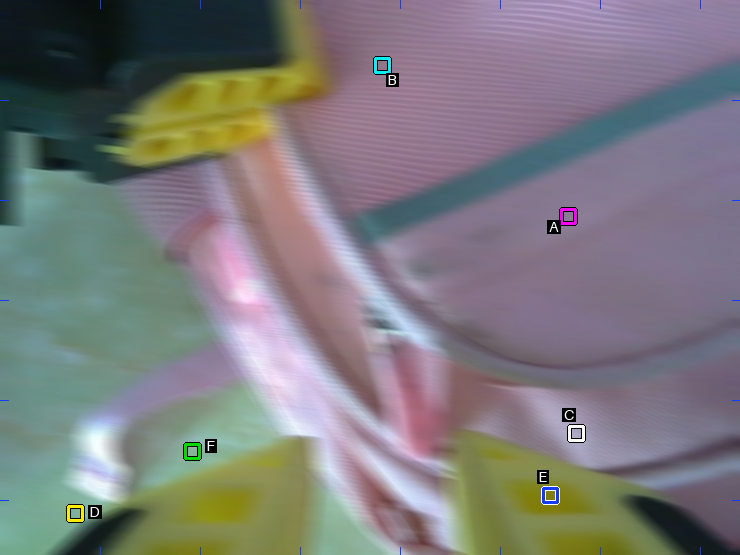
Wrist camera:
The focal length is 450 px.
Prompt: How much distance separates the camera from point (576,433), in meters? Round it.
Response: 0.12 m.

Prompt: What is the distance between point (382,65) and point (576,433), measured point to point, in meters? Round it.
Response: 0.11 m.

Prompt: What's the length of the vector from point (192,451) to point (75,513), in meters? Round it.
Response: 0.06 m.

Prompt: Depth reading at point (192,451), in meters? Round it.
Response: 0.21 m.

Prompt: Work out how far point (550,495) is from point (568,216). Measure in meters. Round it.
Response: 0.06 m.

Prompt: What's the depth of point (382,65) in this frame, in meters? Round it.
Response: 0.13 m.

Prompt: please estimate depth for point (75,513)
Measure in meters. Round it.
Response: 0.21 m.

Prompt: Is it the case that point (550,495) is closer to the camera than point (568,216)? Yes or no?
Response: Yes.

